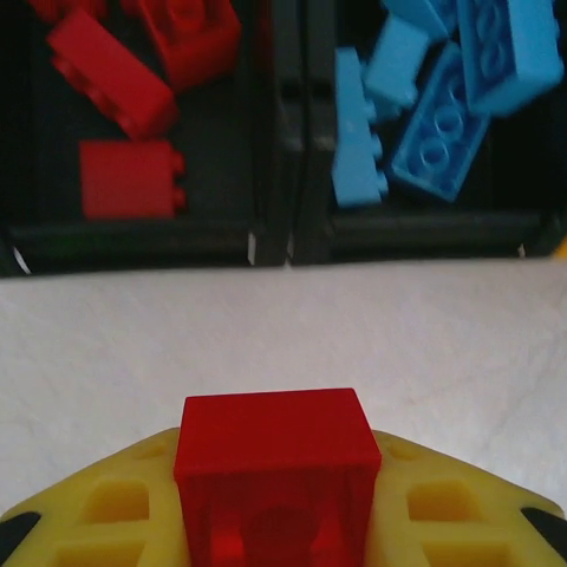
After mirroring the image left-to-right, would the red lego located at (x=272, y=455) sit to the left or right of the red legos located at (x=109, y=83)?
1: right
2: left
2
If the red legos located at (x=109, y=83) were shoved to the left across the picture, would it head toward the edge or the middle?
1: the middle
2: the edge
2
Which is horizontally closer to the image's left edge, the blue legos located at (x=447, y=105) or the red lego located at (x=272, y=455)?
1: the red lego
2: the blue legos
1
